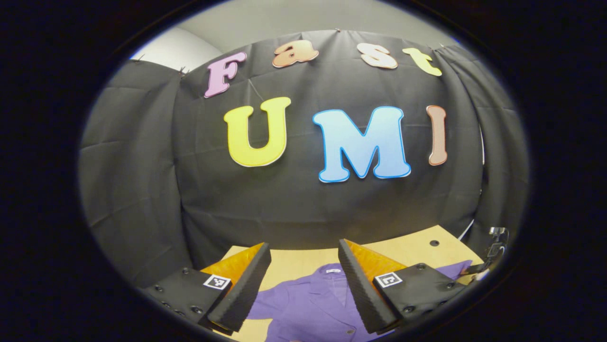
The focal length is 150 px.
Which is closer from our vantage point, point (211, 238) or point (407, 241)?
point (407, 241)

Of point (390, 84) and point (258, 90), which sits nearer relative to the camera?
point (390, 84)

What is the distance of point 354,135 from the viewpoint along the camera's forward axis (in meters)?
0.598

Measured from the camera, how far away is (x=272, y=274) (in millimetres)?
520

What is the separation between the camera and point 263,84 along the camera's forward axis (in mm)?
657

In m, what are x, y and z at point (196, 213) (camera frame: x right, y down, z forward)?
(-0.748, 0.306, 0.838)

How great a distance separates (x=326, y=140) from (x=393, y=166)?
12.81 inches

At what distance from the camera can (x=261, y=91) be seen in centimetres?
66.5

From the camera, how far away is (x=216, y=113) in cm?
71.2

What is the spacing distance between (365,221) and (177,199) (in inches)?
47.76

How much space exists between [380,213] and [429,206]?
30.7 centimetres

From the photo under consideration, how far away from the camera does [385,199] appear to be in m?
0.615

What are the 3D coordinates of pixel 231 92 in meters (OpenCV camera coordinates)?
(-0.418, -0.540, 0.692)

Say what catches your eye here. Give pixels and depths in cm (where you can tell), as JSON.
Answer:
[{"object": "purple buttoned garment", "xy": [313, 303]}, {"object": "light wooden table", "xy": [294, 263], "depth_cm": 59.7}]

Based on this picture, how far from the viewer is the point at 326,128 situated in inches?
24.33

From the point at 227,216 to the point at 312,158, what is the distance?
0.614m

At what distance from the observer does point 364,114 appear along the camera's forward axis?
23.17 inches

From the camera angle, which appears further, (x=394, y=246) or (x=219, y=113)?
(x=219, y=113)
